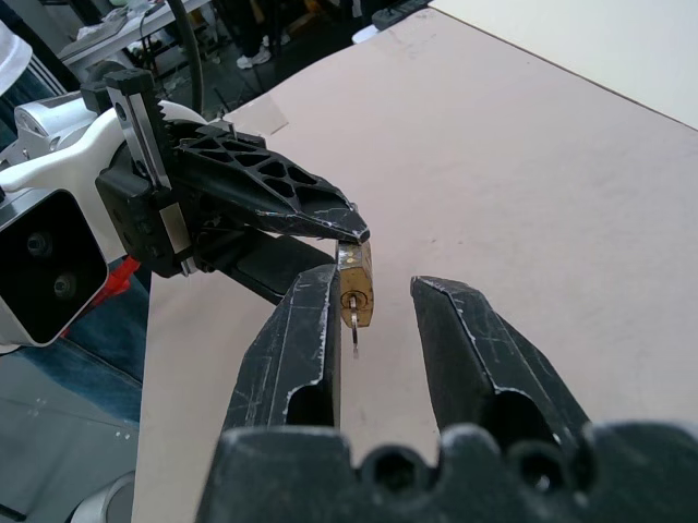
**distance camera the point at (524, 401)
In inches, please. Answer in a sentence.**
The point at (524, 401) is at a depth of 2.4 inches.

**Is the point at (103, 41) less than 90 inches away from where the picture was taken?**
yes

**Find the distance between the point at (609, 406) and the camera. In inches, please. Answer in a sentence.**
The point at (609, 406) lies at roughly 7.1 inches from the camera.

